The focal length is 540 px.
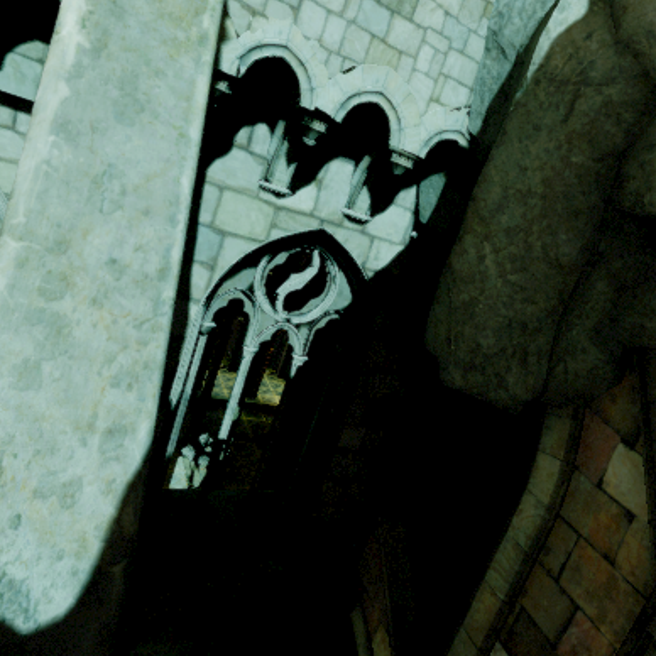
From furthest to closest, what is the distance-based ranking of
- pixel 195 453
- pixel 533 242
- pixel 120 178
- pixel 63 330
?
1. pixel 195 453
2. pixel 533 242
3. pixel 120 178
4. pixel 63 330

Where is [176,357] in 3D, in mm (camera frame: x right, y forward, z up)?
(-2036, 7969, -411)

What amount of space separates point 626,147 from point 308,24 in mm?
3716

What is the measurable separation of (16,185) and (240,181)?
4376mm

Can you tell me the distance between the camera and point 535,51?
18.9 feet

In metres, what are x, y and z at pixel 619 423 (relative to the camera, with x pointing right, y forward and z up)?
(3.39, 5.83, -1.11)

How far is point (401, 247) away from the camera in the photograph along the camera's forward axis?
8410 mm

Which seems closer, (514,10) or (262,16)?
(262,16)

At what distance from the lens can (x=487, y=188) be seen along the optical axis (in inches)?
255

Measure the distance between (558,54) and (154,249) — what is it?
4.90m

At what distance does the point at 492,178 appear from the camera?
21.1 ft

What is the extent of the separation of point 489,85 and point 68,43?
5070mm

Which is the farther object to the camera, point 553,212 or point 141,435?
point 553,212

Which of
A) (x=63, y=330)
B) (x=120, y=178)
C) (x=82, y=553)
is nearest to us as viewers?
(x=82, y=553)

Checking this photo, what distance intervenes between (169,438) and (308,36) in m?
6.07

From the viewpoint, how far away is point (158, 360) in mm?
3217

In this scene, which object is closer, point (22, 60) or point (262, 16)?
point (262, 16)

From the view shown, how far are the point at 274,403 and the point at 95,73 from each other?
91.9 feet

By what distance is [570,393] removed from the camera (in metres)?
6.31

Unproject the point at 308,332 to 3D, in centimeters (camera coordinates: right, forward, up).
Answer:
(-25, 886, -6)

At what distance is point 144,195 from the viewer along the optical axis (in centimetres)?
339

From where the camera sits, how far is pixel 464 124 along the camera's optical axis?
6981 mm

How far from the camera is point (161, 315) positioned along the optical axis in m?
3.28
